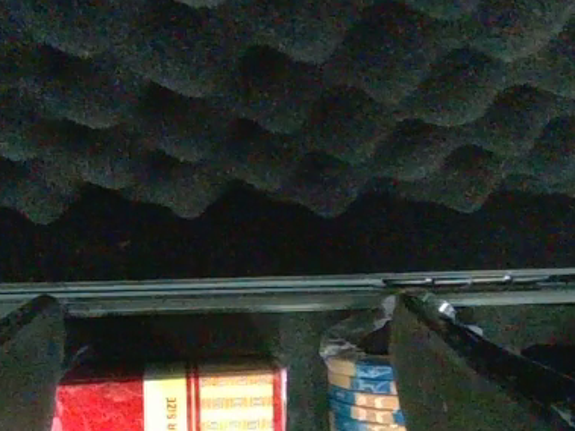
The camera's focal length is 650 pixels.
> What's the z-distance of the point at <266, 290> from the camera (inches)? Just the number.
6.3
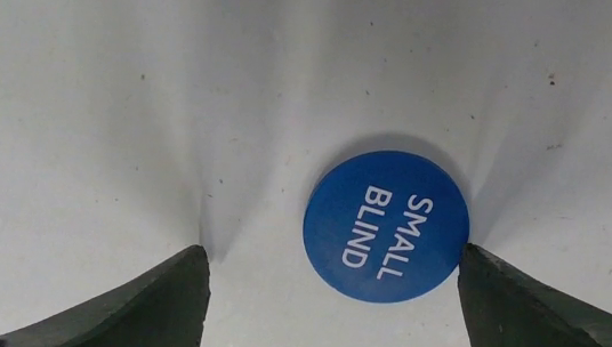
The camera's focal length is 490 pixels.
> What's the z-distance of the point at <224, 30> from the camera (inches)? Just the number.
5.1
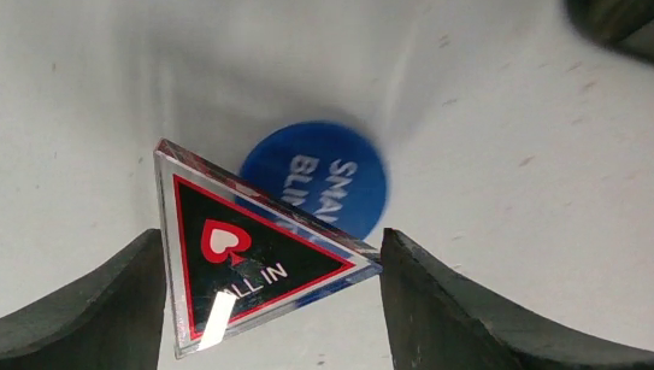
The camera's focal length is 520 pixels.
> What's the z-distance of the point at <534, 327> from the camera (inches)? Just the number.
3.3
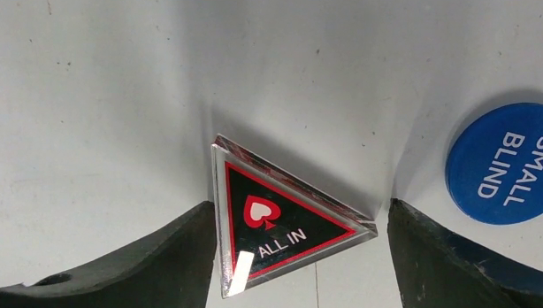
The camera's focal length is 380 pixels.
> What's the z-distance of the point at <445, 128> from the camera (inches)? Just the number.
5.1
